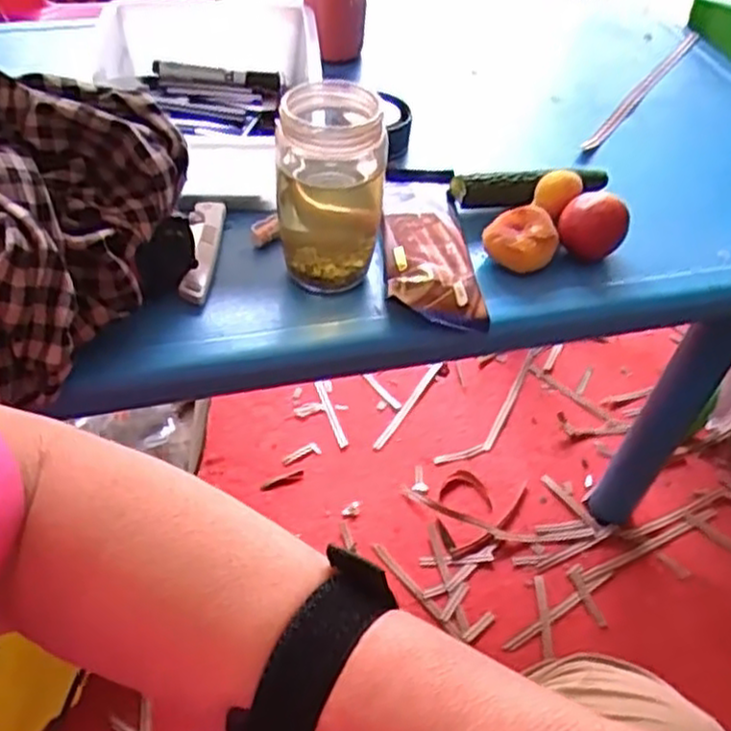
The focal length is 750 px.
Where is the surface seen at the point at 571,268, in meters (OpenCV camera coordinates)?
(0.169, -0.079, 0.639)

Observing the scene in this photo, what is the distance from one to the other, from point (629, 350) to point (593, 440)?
20.5 centimetres

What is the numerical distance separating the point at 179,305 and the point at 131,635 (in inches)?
13.87

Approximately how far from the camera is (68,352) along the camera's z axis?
447 mm

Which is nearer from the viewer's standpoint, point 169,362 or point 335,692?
point 335,692

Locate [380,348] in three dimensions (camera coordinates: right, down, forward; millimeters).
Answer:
(11, -12, 574)

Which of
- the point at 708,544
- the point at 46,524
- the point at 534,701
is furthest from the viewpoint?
the point at 708,544

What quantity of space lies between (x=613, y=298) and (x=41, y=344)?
0.424 metres

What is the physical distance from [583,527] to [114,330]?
74.8 cm

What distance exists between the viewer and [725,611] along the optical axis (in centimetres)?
96.6

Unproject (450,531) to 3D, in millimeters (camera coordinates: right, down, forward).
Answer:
(113, 226, 1016)

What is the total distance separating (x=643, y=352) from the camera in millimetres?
1261

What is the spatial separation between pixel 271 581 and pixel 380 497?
0.826m

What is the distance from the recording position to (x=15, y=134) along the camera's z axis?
1.544 ft

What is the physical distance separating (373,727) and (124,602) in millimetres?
88

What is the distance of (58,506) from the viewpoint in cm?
24.5

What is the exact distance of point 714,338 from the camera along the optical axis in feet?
2.637

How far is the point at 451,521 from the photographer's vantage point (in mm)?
1021

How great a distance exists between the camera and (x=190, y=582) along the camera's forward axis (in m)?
0.234

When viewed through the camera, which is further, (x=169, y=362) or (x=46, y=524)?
(x=169, y=362)

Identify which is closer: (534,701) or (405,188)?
(534,701)

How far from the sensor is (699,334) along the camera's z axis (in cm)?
80.8

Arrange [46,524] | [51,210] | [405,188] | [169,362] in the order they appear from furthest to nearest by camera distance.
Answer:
[405,188] > [169,362] > [51,210] > [46,524]
